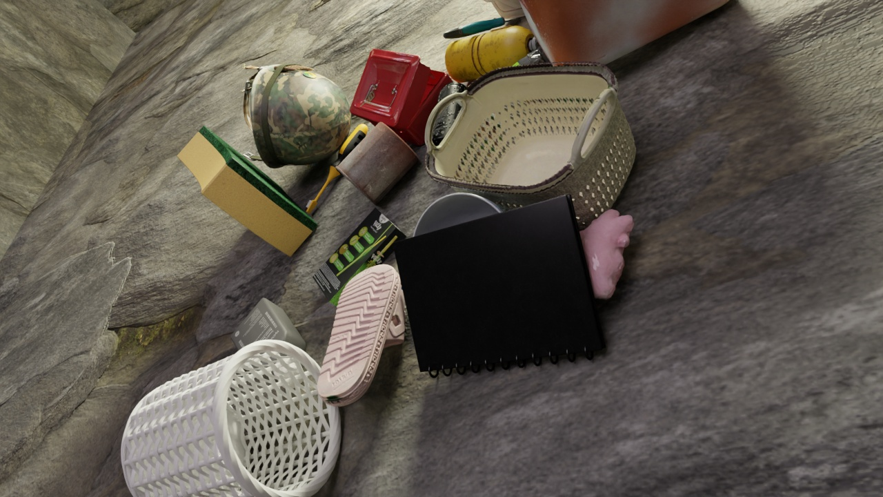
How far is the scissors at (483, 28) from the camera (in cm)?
104.2
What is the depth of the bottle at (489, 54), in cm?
100.2
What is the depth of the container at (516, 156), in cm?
77.1
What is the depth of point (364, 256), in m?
0.956
